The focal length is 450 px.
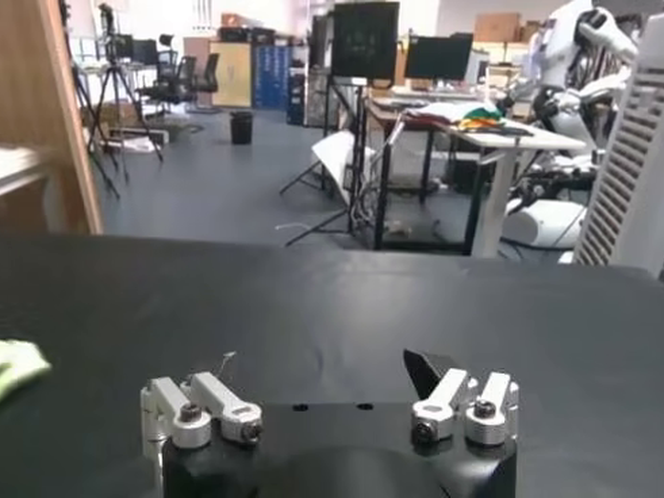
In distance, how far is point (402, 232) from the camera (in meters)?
2.820

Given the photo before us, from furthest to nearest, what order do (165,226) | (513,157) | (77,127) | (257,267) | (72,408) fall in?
1. (165,226)
2. (513,157)
3. (77,127)
4. (257,267)
5. (72,408)

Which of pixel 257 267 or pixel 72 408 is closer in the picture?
pixel 72 408

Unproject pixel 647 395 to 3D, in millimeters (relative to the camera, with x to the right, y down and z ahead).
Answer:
(270, 127, 398)

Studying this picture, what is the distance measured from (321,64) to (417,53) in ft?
3.753

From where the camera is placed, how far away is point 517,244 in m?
2.733

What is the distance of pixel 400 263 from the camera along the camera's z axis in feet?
1.978

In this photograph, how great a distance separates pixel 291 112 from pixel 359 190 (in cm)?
447.5

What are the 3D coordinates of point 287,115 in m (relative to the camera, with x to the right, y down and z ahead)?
(-0.678, -1.980, 6.624)

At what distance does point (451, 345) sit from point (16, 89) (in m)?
1.505

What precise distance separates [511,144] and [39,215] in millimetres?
1410

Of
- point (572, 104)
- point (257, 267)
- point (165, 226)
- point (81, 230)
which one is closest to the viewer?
point (257, 267)

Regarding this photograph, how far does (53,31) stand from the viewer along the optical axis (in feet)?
2.990

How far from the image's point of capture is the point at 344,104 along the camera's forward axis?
148.08 inches

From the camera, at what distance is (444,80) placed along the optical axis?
3.745m

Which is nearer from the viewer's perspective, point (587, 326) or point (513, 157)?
point (587, 326)

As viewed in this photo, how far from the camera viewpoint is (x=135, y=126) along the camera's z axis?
16.727ft

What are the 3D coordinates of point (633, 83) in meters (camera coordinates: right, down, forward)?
(0.763, -0.420, 1.183)

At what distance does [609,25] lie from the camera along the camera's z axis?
221.2 centimetres

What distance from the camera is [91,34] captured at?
4.340m

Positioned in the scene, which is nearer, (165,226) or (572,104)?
(572,104)

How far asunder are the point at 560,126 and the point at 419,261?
219.4 cm

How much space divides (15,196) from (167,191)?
238.9 centimetres
